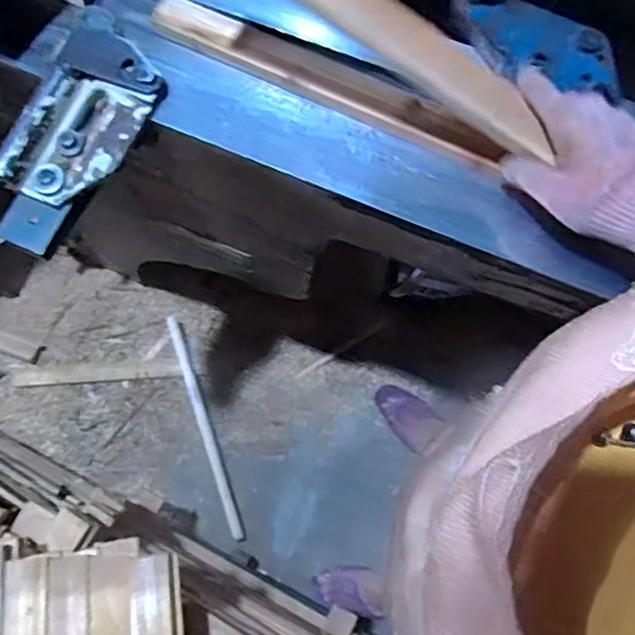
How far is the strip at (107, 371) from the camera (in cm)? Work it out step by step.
Edges: (12, 379), (178, 367)
Physical size ~ 37.6 cm
Apparent size = sqrt((178 - 12)**2 + (379 - 367)**2) = 166 px
Focal length ~ 600 px
Depth = focal length * physical size / apparent size = 600 * 37.6 / 166 = 135.9 cm
